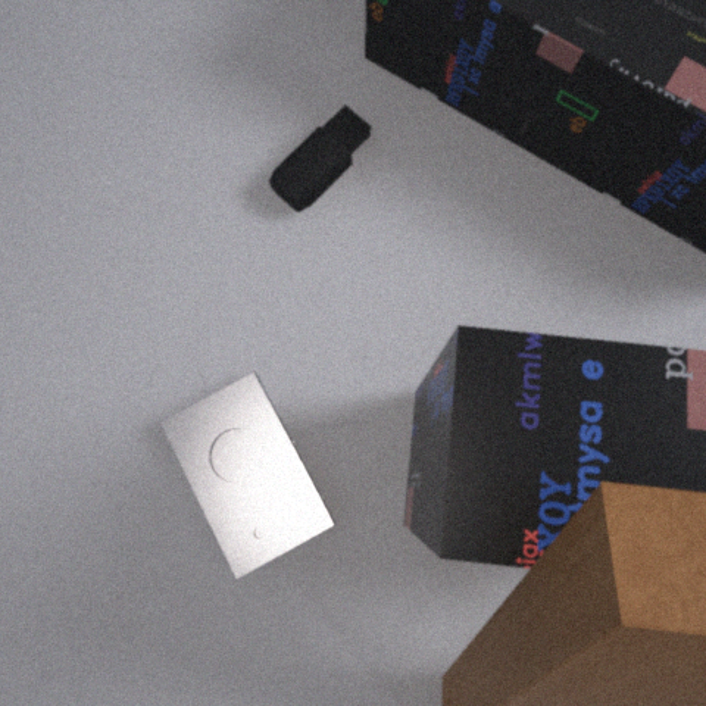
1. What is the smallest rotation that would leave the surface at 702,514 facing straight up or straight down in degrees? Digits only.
25
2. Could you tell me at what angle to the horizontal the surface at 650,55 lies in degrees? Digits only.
0
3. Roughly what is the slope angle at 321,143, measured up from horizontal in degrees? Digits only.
2
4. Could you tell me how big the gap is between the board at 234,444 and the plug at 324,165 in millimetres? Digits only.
84
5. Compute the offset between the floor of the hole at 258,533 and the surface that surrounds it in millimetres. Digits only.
4
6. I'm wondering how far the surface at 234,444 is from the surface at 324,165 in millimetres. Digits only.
141
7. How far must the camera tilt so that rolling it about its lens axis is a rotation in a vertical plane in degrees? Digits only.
79
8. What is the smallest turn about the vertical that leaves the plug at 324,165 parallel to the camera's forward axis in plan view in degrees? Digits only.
44
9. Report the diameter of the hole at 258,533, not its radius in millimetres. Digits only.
5
